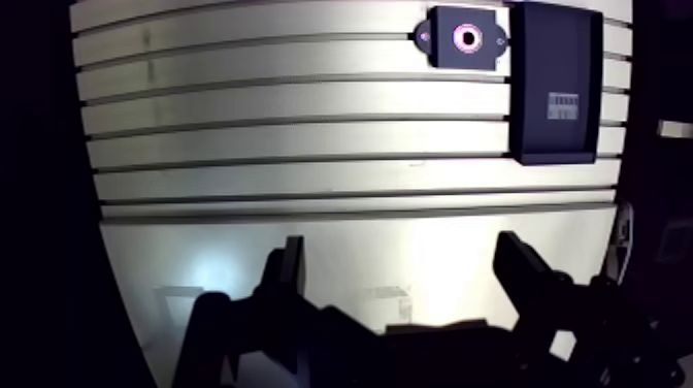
Operator: What's the camera's distance to the spot at [593, 262]?
Robot: Depth: 54.4 cm.
Operator: Determine the distance from the spot at [395, 175] to the spot at [570, 225].
Robot: It comes to 28.9 cm.
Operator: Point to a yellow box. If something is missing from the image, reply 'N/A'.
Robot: N/A
